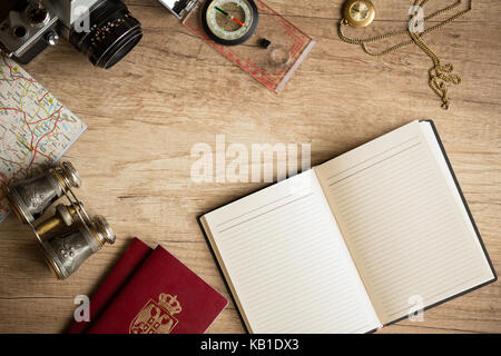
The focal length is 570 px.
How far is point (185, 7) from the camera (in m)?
0.569
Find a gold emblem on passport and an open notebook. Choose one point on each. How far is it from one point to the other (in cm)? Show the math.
Gold emblem on passport: at (157, 316), depth ≈ 56.9 cm
Open notebook: at (351, 239), depth ≈ 57.8 cm
Offset in the image plane ≈ 21.0 cm
Depth offset = 57.8 - 56.9 = 0.9 cm
Distance = √(offset in the image plane² + depth offset²) = √(21.0² + 0.9²) = 21.0 cm
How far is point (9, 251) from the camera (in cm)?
57.3
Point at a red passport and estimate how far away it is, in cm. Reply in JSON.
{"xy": [161, 300], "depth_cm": 57.0}
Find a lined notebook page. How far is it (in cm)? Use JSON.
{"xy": [404, 221], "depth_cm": 57.4}
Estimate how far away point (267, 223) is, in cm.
57.6
